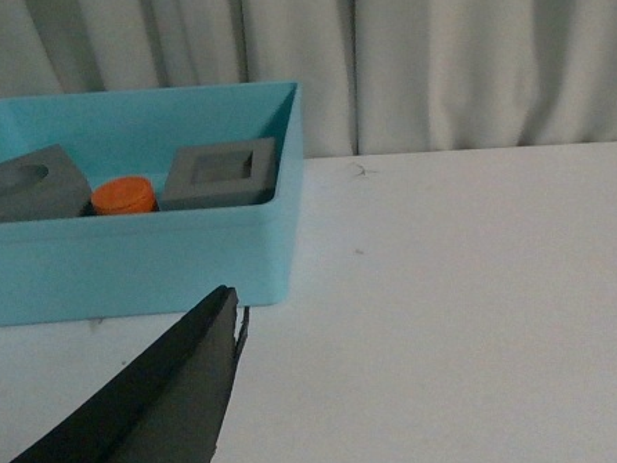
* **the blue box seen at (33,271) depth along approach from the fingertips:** 23 cm
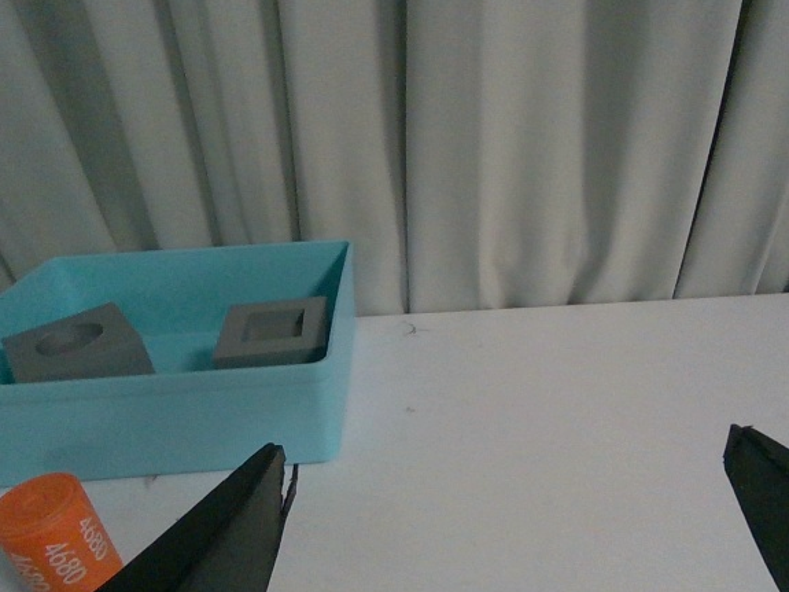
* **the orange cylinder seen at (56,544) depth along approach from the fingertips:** 13 cm
